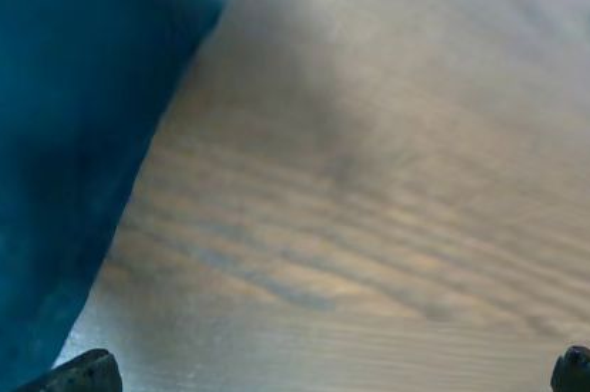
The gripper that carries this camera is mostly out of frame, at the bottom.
### What's the left/right, up/down, in/out move that gets the jaws onto the navy cloth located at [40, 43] (inches)?
Travel 4.2in to the left, 2.1in up and 4.1in forward.

